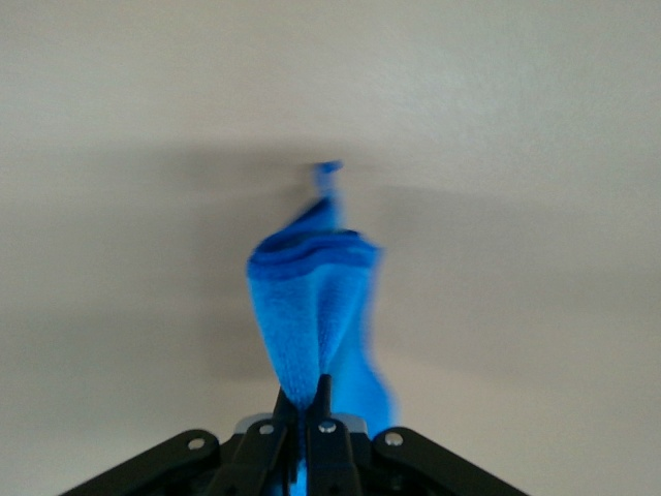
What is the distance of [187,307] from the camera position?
1.109 feet

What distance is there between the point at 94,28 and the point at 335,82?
6.94 inches

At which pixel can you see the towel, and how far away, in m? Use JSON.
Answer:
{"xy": [309, 310], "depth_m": 0.160}

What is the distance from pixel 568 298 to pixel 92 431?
1.465 ft

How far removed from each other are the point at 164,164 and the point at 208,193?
1.54 inches

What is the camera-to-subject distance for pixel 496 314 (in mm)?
325

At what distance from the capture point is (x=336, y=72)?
11.11 inches

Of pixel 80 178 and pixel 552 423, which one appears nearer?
pixel 80 178

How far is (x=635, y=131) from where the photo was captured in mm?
282

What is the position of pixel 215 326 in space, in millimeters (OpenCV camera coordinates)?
(-101, 65, 341)

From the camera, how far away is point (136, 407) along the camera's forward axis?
0.370 meters

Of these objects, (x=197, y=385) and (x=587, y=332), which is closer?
(x=587, y=332)

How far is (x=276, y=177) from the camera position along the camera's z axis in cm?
30.4

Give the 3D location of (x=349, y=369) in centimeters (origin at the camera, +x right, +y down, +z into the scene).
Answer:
(0.8, 5.6, 18.6)

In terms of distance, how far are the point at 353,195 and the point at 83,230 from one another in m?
0.222

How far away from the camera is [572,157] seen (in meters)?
0.290

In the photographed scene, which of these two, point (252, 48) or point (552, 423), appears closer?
point (252, 48)

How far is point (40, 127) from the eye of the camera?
0.995 feet
